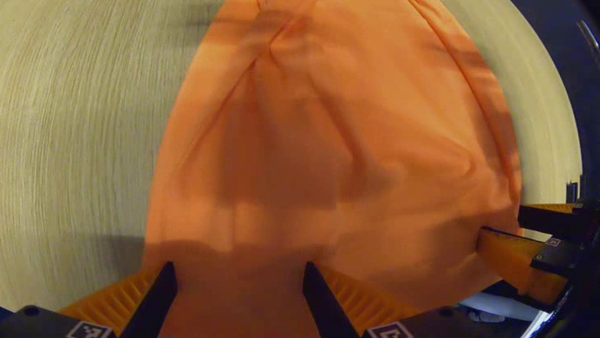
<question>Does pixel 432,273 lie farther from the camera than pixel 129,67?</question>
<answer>Yes</answer>
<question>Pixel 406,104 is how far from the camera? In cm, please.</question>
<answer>17.7</answer>
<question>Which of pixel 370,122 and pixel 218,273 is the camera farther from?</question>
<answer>pixel 370,122</answer>
